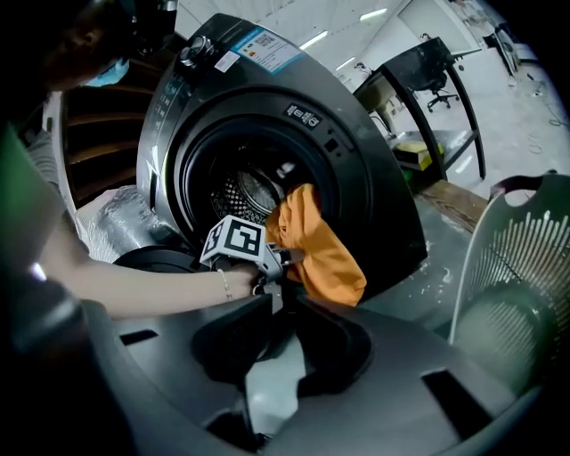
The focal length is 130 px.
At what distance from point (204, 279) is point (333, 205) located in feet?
0.817

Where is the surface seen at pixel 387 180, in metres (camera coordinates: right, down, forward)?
(0.182, -0.087, 0.203)

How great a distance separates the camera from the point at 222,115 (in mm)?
176

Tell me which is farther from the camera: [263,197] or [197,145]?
[263,197]

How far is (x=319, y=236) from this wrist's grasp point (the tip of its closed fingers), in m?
0.185

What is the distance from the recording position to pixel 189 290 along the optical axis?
0.443 ft

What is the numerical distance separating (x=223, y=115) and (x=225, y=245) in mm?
221

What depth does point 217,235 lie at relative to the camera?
18.5 centimetres

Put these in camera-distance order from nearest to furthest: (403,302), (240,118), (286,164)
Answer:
(240,118) → (403,302) → (286,164)

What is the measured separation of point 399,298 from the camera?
0.997ft

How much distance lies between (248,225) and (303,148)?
156 millimetres

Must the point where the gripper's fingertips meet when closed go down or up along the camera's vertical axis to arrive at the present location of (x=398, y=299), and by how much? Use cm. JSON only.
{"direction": "down", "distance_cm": 16.4}

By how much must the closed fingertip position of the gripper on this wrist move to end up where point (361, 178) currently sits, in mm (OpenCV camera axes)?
(135, -139, 102)

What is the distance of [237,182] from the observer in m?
0.674

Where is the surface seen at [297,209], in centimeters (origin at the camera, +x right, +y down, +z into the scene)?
(2.3, -4.2, 30.7)

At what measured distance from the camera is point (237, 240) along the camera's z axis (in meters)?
0.183

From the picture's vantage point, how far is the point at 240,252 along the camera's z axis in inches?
6.97

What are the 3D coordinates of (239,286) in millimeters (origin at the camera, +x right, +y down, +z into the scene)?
(-72, 87, 182)

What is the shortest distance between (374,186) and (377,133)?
0.302ft

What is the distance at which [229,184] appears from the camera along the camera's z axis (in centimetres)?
61.4

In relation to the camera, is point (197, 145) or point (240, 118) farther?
point (197, 145)

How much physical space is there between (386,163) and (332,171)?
10.0 cm

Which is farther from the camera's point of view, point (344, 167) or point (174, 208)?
point (174, 208)

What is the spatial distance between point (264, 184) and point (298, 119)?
21.04 inches

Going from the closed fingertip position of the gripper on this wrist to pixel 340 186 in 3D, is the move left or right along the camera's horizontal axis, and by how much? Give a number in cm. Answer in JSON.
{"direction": "right", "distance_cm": 10.2}

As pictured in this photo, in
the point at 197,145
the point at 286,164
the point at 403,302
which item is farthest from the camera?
the point at 286,164

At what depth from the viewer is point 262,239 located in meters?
0.206
